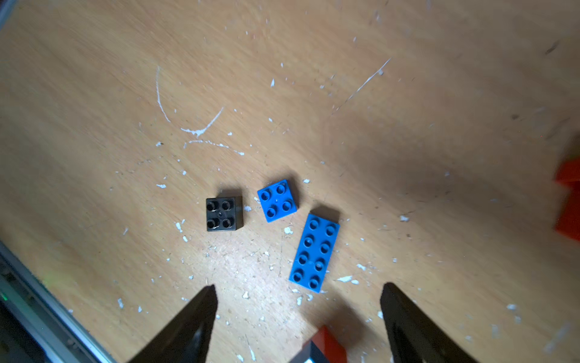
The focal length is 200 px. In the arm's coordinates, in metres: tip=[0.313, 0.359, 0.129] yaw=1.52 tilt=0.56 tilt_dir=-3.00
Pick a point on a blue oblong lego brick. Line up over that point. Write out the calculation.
Blue oblong lego brick: pixel (315, 248)
Going straight down, the gripper lands at: (306, 247)
Offset right in the image ≈ 0.008 m
Offset up in the image ≈ -0.002 m
Image right, in the arm's axes = (cos(yaw), sin(yaw)) = (cos(1.52), sin(1.52)) = (0.051, 0.999)
Image up, in the arm's axes = (-sin(yaw), cos(yaw)) = (-0.999, 0.051)
Move = offset right × image right + offset up × image up = 0.008 × (0.051, 0.999) + (-0.002) × (-0.999, 0.051) = (0.002, 0.008) m
New position = tip + move = (0.313, 0.359) + (0.002, 0.008) = (0.315, 0.367) m
Length of the move = √(0.002² + 0.008²) = 0.008 m
Lined up before moving (within 0.02 m)? 0.008 < 0.02, so yes
